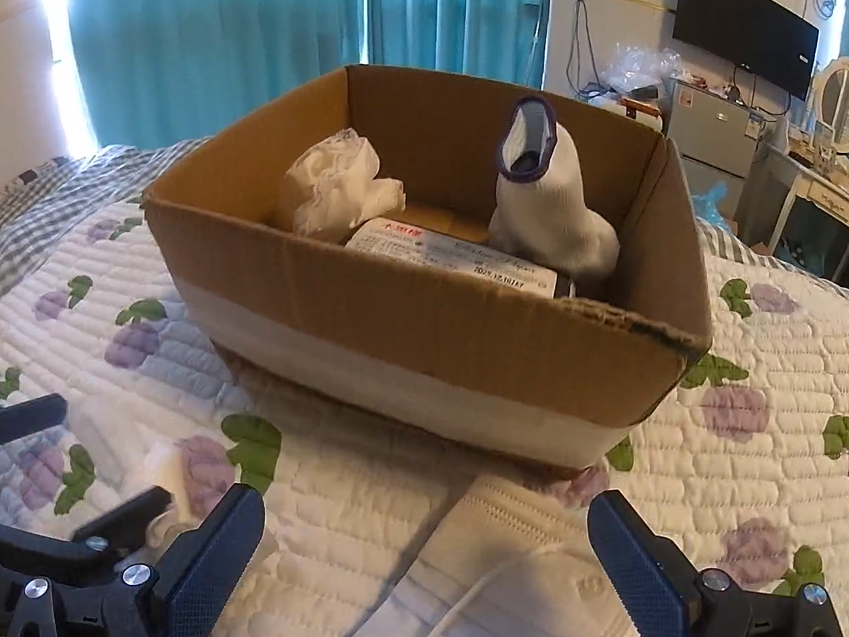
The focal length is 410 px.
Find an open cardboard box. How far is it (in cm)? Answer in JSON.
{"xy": [429, 339], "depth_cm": 12.8}
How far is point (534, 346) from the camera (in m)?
0.116
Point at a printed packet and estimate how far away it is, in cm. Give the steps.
Position in the image: (449, 256)
Endpoints: (357, 231), (558, 280)
Span in pixels = √((558 − 357)² + (280 − 231)²) = 207 px
True span ≈ 10.0 cm
Distance = focal length × true span ÷ span in pixels = 410 × 10.0 ÷ 207 = 19.8 cm
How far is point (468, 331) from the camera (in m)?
0.120
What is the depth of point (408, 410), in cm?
16.8
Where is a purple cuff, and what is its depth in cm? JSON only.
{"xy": [521, 176], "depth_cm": 14.7}
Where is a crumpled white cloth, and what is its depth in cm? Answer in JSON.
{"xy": [339, 182], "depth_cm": 17.9}
